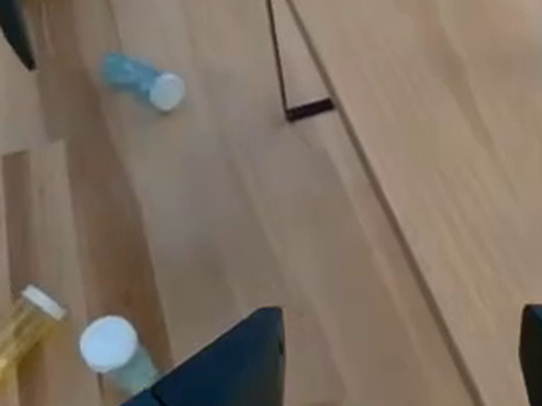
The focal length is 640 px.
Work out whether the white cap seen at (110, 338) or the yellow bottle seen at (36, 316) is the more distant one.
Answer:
The yellow bottle is farther.
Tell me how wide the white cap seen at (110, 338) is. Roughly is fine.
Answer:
I'd put it at 3cm.
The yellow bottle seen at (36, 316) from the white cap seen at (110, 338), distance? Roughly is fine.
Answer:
Close to 9cm.
